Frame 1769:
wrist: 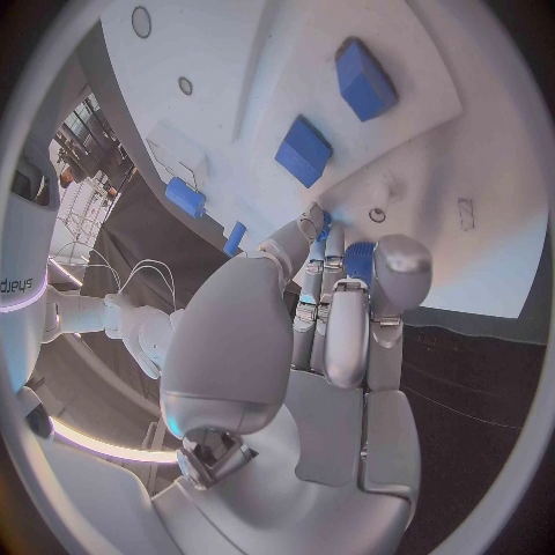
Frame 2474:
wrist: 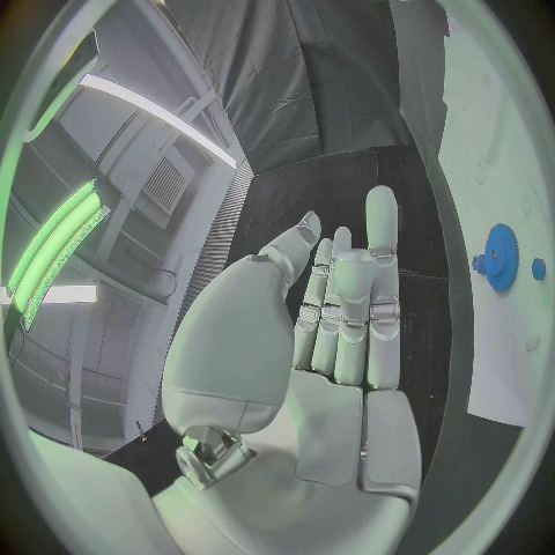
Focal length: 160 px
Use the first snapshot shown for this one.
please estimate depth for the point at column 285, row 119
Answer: 6.4 cm
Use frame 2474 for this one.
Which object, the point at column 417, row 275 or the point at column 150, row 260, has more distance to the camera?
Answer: the point at column 150, row 260
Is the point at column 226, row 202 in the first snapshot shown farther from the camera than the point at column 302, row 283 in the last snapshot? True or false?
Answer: false
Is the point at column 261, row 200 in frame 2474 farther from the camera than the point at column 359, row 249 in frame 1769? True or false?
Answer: true
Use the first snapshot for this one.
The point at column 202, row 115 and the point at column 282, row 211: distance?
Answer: 9.6 cm
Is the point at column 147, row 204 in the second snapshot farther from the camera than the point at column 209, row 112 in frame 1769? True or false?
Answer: true
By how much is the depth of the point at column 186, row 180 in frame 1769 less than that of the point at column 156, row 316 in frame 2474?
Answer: 112.4 cm
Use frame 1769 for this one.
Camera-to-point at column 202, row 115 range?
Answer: 8.2 cm
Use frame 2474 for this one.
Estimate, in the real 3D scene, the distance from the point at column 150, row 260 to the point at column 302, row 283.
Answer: 167.5 cm
